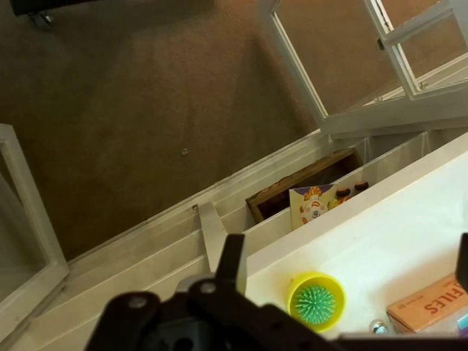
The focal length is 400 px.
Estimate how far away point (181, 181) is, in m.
1.385
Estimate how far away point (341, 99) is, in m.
1.447
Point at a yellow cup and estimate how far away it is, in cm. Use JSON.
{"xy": [342, 300], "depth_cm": 38.0}
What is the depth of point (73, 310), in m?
0.970
